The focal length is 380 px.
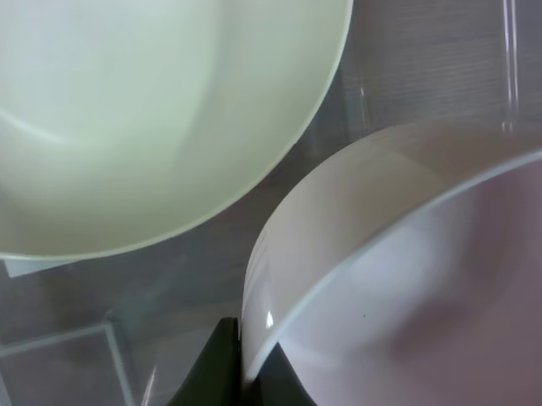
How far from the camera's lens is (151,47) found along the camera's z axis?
18.0 centimetres

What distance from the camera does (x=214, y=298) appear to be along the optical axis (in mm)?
220

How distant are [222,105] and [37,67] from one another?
91mm

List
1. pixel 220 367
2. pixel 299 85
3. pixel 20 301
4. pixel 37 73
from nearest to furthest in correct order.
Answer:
pixel 220 367, pixel 299 85, pixel 37 73, pixel 20 301

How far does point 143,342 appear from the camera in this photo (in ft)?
0.71

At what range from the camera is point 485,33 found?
9.09 inches

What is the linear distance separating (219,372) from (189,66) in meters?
0.16

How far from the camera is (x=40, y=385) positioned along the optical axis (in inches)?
8.14

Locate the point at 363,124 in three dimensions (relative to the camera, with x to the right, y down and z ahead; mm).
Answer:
(54, -46, 224)

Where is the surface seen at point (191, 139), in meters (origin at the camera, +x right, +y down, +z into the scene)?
(-0.038, -0.030, 0.177)

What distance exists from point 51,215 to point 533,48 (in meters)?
0.28

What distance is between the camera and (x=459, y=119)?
236mm

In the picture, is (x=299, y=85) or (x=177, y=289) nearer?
(x=299, y=85)

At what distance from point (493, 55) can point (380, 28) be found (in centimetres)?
7.5

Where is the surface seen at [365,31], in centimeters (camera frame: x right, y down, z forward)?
(5.3, -9.7, 21.6)

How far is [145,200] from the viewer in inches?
5.97

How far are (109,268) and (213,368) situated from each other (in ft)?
0.53

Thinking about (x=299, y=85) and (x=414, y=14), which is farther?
(x=414, y=14)

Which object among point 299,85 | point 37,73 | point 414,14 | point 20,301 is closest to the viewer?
point 299,85

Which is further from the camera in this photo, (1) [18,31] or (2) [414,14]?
(2) [414,14]

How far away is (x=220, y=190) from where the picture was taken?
0.14 m

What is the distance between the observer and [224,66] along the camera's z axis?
0.18m

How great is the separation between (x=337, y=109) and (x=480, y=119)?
93mm
